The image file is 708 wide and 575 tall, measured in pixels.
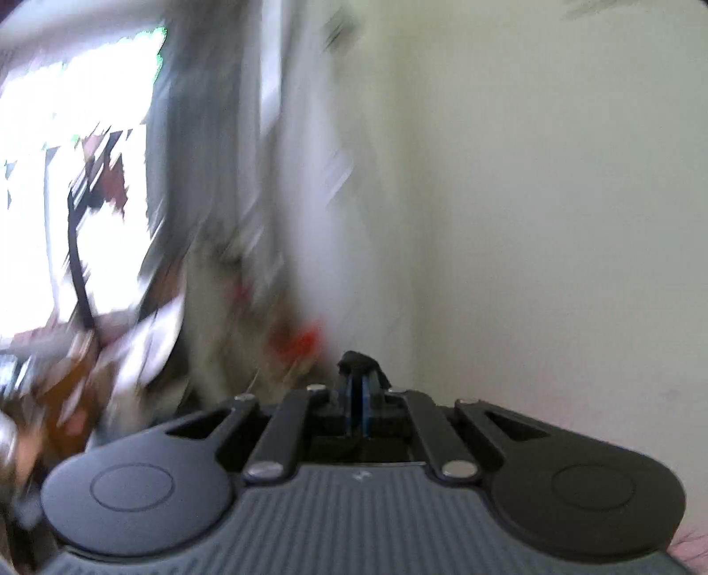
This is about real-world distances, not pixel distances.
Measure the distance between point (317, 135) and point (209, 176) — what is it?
134.4 centimetres

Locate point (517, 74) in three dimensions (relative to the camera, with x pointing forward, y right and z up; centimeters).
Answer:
(35.0, 21.2, 31.2)

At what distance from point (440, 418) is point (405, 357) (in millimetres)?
676

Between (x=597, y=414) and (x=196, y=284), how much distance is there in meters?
0.76

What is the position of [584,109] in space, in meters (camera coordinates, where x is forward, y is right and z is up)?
(0.286, 0.266, 0.229)

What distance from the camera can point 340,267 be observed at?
2.259 feet

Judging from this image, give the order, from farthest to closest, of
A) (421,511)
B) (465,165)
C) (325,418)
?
(465,165) > (325,418) > (421,511)

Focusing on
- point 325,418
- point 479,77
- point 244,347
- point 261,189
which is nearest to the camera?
point 325,418

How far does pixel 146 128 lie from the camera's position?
1.56 m

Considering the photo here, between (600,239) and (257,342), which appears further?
(257,342)

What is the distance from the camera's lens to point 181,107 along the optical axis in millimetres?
1597

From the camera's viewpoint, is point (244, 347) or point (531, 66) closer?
point (531, 66)

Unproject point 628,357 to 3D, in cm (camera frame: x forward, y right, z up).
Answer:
(30.6, 32.3, -7.4)

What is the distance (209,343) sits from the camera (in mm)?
647

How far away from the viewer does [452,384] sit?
2.057 feet

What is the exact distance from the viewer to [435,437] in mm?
68

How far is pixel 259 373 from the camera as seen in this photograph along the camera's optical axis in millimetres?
728

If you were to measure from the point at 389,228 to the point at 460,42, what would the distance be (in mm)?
417

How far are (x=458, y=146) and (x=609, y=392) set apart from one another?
1.438 feet

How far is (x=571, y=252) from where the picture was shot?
14.31 inches

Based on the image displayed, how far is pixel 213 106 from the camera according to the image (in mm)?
1614

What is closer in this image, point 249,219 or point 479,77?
point 479,77

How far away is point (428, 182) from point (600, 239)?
0.34 m
